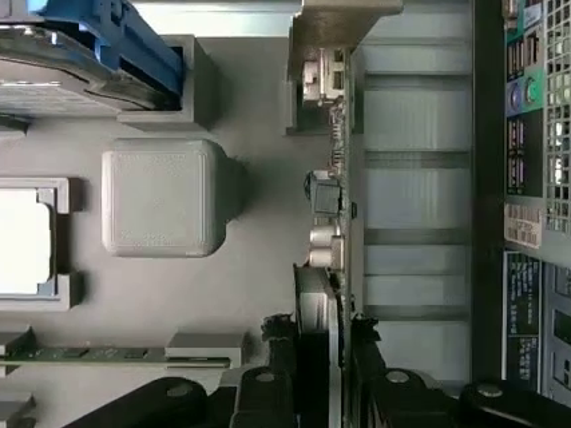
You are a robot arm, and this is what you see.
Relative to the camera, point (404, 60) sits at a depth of 26.4 cm.
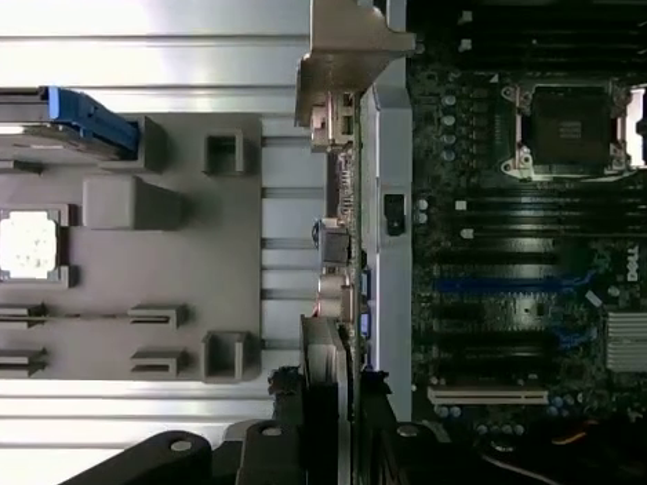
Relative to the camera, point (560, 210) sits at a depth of 41.1 cm.
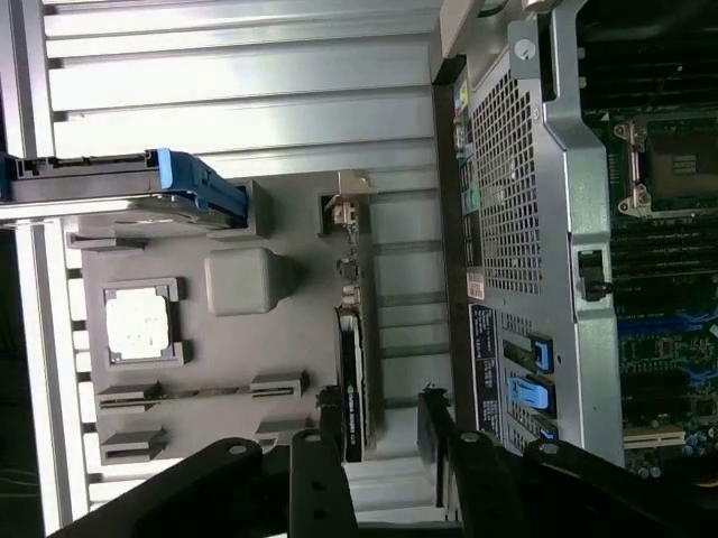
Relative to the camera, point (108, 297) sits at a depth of 31.7 cm.
